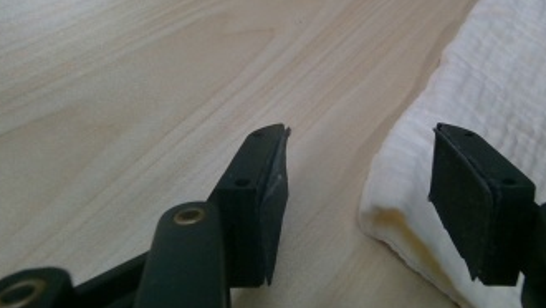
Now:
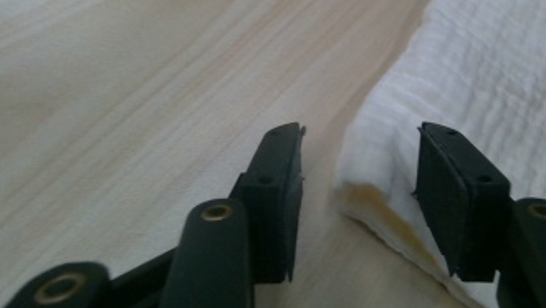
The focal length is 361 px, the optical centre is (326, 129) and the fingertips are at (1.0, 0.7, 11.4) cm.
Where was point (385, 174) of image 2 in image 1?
[408, 199]
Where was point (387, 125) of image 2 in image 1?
[410, 156]
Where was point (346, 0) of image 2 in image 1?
[372, 41]
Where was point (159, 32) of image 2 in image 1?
[210, 65]
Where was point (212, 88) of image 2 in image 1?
[254, 116]
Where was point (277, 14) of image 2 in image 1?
[310, 51]
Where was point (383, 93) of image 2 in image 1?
[405, 127]
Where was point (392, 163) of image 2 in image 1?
[414, 189]
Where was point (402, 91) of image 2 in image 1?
[423, 126]
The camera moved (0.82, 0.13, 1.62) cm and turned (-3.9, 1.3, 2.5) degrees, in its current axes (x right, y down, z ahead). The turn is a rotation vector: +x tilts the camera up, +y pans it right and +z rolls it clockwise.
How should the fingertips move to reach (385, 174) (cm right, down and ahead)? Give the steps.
Match in image 1: (408, 199)
Lens distortion: small
Corrected for the turn = (408, 199) rotated by (3.9, -1.3, -2.5) degrees = (401, 170)
Shift in x = 401 - 385 = 16 px
Pixels from centre = 401 - 326 = 75 px
Depth = (focal length * move right - pixels from centre * move ahead) / shift = (361 * 0.82 - 75 * 1.62) / 16 = (296.02 - 121.5) / 16 = 174.52 / 16 = 10.9 cm
Right of the camera = (x - centre x) * depth / focal length = (385 - 326) * 10.9 / 361 = 1.8 cm
Down from the camera = (y - centre y) * depth / focal length = (174 - 129) * 10.9 / 361 = 1.4 cm
Offset = (right, down, depth) - fingertips = (1.8, 1.4, 10.9) - (1.0, 0.7, 11.4) = (0.8, 0.7, -0.5) cm
Between the fingers? yes
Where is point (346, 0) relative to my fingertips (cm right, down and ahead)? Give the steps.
Match in image 1: (372, 41)
Lens distortion: small
Corrected for the turn = (372, 41) rotated by (3.9, -1.3, -2.5) degrees = (360, 13)
Shift in x = 360 - 346 = 14 px
Pixels from centre = 360 - 326 = 34 px
Depth = (focal length * move right - pixels from centre * move ahead) / shift = (361 * 0.82 - 34 * 1.62) / 14 = (296.02 - 55.08) / 14 = 240.94 / 14 = 17.2 cm
Right of the camera = (x - centre x) * depth / focal length = (346 - 326) * 17.2 / 361 = 1.0 cm
Down from the camera = (y - centre y) * depth / focal length = (0 - 129) * 17.2 / 361 = -6.1 cm
Offset = (right, down, depth) - fingertips = (1.0, -6.1, 17.2) - (1.0, 0.7, 11.4) = (0.0, -6.8, 5.8) cm
Between the fingers? no
